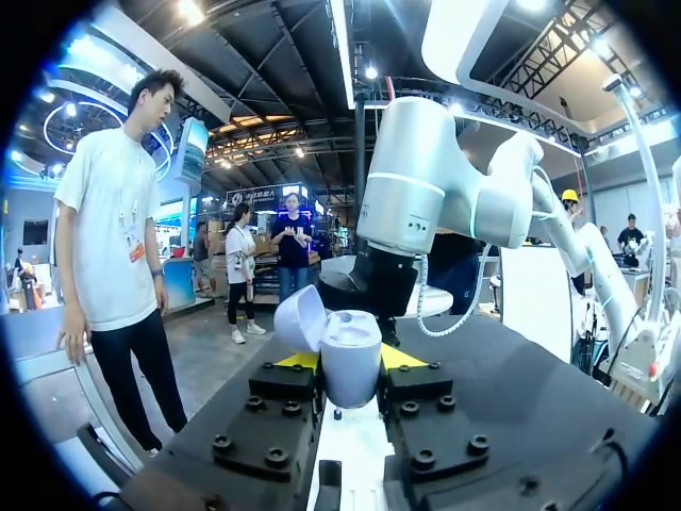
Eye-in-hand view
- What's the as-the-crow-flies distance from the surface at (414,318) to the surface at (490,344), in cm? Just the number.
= 28.0
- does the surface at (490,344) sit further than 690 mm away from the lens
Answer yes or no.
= No.
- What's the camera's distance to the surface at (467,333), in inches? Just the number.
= 20.8
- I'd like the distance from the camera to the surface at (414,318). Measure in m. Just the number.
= 0.688
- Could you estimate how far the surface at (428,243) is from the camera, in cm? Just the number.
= 24.5
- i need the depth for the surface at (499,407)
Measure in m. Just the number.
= 0.221
